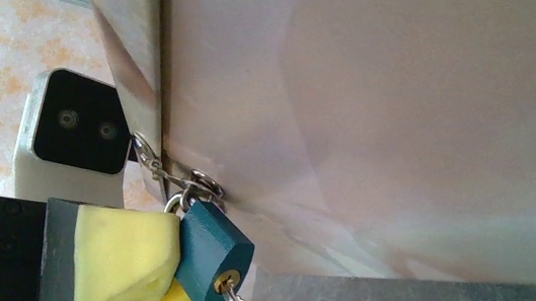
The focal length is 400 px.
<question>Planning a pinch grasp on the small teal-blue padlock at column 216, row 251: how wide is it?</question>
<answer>About 2.4cm.</answer>
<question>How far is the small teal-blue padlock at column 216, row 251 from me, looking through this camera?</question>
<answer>About 10.5cm.</answer>
